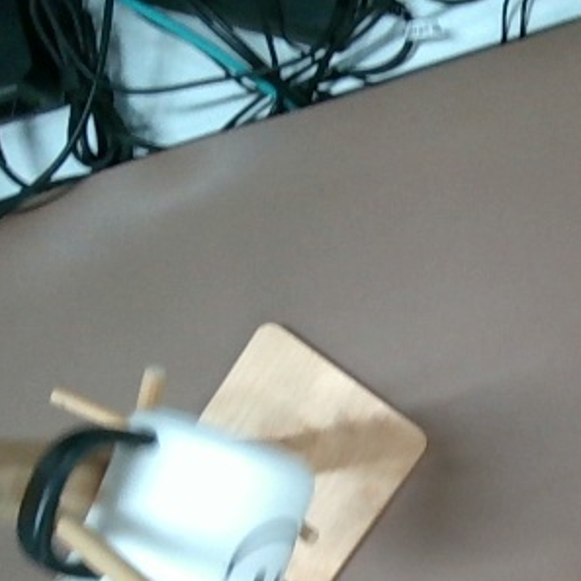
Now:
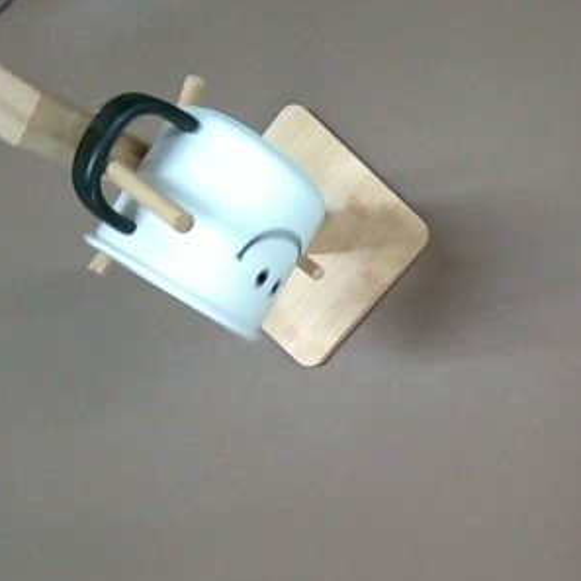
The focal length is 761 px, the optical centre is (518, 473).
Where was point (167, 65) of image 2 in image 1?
[131, 305]
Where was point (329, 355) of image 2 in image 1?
[333, 580]
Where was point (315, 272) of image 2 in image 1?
[309, 531]
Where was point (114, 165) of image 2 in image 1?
[63, 521]
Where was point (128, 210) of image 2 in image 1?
[85, 558]
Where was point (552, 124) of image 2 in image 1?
[542, 310]
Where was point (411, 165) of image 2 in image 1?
[398, 369]
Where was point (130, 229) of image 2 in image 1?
[92, 579]
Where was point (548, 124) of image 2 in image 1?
[538, 310]
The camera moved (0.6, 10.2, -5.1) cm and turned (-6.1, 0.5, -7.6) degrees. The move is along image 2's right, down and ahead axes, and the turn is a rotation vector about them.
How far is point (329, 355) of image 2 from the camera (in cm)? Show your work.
In image 1: (333, 580)
Lens distortion: small
Without the rotation = (333, 580) rotated by (6.1, -0.5, 7.6) degrees = (320, 473)
Shift in y = 473 - 355 = 118 px
Pixels from centre = 473 - 473 = 0 px
Depth = (focal length · move down - pixels from centre · move ahead) / shift = (761 · 10.2 - 0 · (-5.1)) / 118 = (7762.2 - 0) / 118 = 7762.2 / 118 = 65.8 cm
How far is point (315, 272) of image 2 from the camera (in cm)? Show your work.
In image 1: (309, 531)
Lens distortion: small
Without the rotation = (309, 531) rotated by (6.1, -0.5, 7.6) degrees = (301, 422)
Shift in y = 422 - 272 = 150 px
Pixels from centre = 422 - 473 = -51 px
Depth = (focal length · move down - pixels from centre · move ahead) / shift = (761 · 10.2 - (-51) · (-5.1)) / 150 = (7762.2 - 260.1) / 150 = 7502.1 / 150 = 50.0 cm
